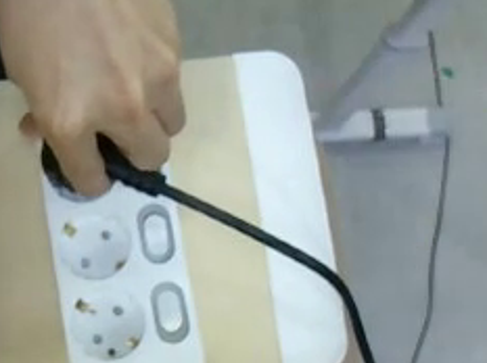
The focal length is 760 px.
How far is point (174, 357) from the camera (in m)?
0.388
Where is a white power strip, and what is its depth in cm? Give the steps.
Position in the image: (118, 249)
Opposite edges: (60, 295), (186, 274)
Size in pixels = √((186 − 60)² + (295 − 274)²) = 128 px
True size ≈ 6.6 cm
Depth = focal length × true size ÷ size in pixels = 760 × 6.6 ÷ 128 = 39.2 cm
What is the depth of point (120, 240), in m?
0.393
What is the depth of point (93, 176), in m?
0.340
